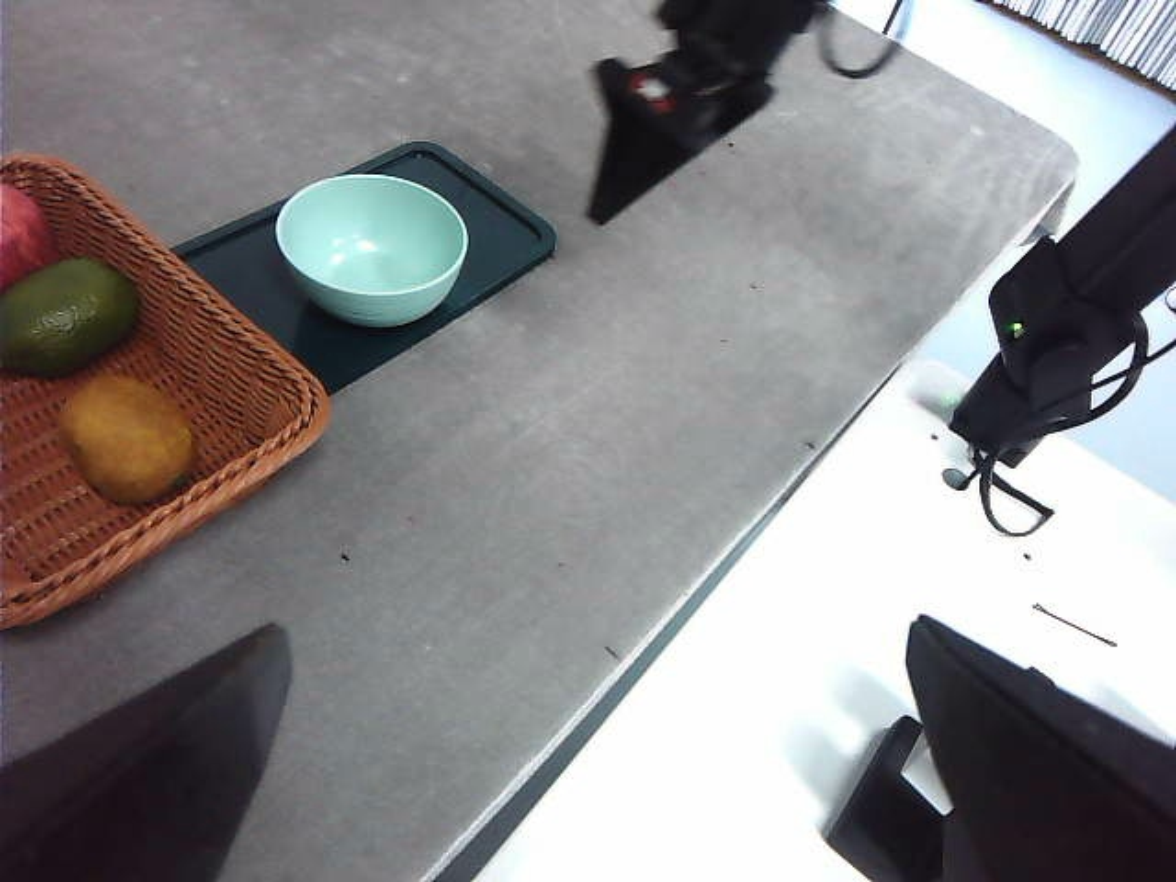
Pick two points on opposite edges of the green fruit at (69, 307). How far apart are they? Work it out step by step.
True size ≈ 6.3 cm
Opposite edges: (69, 260), (69, 372)
Apparent size = 372 − 260 = 112 px
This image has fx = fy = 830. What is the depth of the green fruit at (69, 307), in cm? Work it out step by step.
Distance from the camera = focal length × true size / apparent size = 830 × 6.3 / 112 = 46.7 cm
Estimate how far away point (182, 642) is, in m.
0.422
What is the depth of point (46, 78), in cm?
66.6
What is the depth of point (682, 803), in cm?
42.8
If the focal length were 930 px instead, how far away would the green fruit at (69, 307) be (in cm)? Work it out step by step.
Distance from the camera = focal length × true size / apparent size = 930 × 6.3 / 112 = 52.3 cm
